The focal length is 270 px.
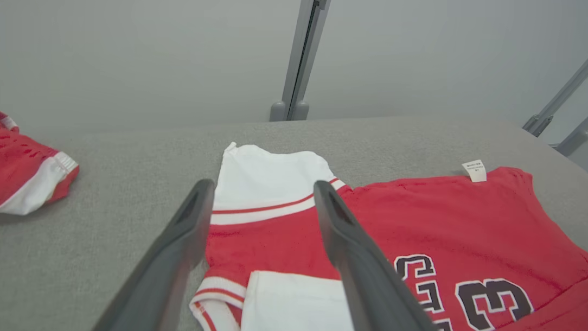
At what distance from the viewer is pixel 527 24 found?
0.796 m

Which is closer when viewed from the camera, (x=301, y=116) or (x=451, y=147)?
(x=451, y=147)

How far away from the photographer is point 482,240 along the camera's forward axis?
0.964ft

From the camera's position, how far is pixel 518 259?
287 millimetres

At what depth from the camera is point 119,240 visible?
22.6 cm

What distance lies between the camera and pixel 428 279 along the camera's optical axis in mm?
254

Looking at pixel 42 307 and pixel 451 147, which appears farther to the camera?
pixel 451 147

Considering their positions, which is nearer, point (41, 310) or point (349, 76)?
point (41, 310)

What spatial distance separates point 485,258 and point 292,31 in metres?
0.552

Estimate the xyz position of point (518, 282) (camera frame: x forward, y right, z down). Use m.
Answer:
(0.271, 0.225, 0.118)

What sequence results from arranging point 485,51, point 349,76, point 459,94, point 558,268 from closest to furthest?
point 558,268 < point 349,76 < point 485,51 < point 459,94

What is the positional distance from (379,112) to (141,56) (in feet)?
2.237

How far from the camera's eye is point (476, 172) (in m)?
0.378

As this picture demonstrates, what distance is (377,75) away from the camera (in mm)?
766

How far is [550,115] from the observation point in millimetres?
1112

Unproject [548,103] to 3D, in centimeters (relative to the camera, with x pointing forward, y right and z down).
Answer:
(111.6, 103.2, -25.1)

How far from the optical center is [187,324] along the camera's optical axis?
0.624 ft

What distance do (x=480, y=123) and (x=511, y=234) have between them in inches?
13.49

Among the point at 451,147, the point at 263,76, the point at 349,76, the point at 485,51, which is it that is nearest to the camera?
the point at 451,147

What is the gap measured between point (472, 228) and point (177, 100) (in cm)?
61.5

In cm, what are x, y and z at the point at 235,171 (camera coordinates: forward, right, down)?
(31.2, -7.0, 0.7)

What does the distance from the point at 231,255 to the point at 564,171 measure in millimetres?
600

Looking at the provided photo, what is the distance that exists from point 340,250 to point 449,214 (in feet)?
0.972
